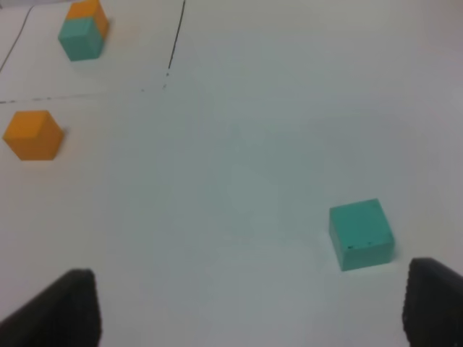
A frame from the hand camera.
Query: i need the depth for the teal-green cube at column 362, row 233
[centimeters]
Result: The camera is 35.0 cm from the teal-green cube at column 362, row 233.
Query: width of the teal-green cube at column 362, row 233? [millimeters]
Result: Close to 48 mm.
